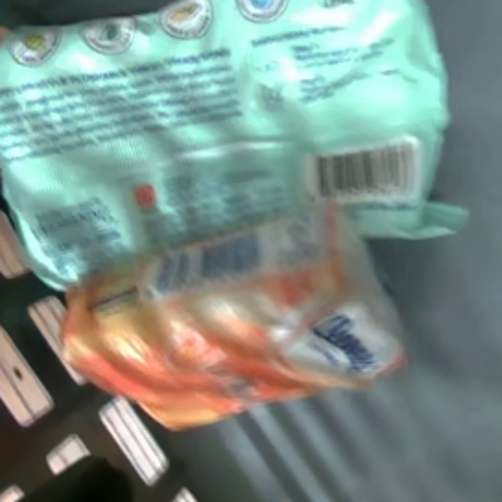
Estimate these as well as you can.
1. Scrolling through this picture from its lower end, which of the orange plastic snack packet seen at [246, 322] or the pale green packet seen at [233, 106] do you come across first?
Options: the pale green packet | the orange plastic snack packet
the orange plastic snack packet
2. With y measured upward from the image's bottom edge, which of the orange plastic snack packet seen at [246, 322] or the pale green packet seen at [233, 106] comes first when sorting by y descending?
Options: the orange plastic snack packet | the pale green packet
the pale green packet
